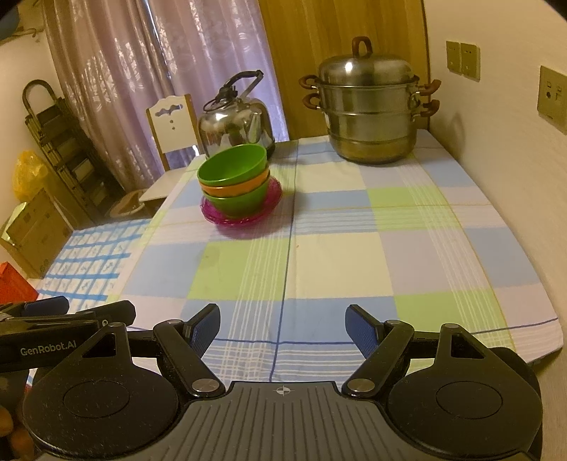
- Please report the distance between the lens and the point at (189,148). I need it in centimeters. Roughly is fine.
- approximately 175 centimeters
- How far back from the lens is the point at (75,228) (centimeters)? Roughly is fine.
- approximately 164 centimeters
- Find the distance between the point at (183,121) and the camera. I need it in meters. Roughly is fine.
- approximately 1.56 meters
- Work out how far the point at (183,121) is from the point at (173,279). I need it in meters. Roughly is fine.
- approximately 1.47 meters
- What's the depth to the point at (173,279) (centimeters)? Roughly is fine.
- approximately 49 centimeters
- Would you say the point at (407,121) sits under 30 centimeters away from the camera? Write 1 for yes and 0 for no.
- 0
